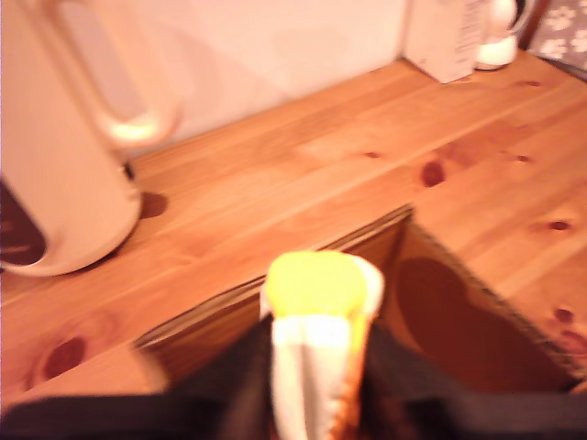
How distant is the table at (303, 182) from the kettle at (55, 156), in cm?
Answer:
24.7cm
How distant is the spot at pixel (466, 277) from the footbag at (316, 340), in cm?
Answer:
14.8cm
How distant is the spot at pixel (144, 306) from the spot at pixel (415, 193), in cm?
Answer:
29.7cm
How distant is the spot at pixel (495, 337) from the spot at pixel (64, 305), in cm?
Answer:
35.8cm
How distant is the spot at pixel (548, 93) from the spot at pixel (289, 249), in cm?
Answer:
42.2cm
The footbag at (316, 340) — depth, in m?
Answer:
0.091m
